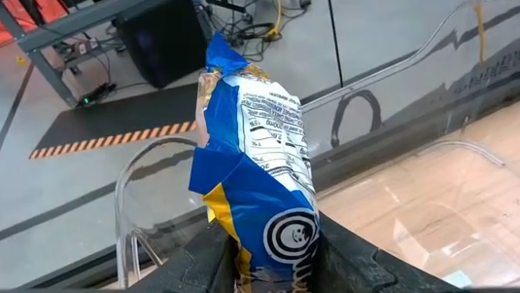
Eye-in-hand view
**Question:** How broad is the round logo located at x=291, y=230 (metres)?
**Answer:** Just about 0.014 metres.

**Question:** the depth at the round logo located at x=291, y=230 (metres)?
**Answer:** Around 0.081 metres.

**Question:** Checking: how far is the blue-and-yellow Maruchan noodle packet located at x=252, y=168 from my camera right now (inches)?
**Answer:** About 3.1 inches from the camera.

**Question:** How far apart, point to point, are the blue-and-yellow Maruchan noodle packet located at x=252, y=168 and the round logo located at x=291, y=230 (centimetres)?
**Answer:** Just about 1.9 centimetres.

